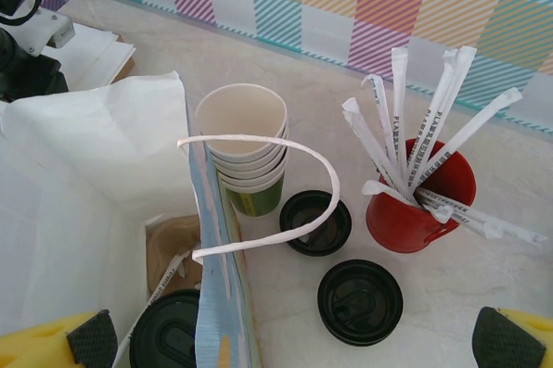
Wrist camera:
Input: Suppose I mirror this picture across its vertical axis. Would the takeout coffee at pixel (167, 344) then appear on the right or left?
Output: right
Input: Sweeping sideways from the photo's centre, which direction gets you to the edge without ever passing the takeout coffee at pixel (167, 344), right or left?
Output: right
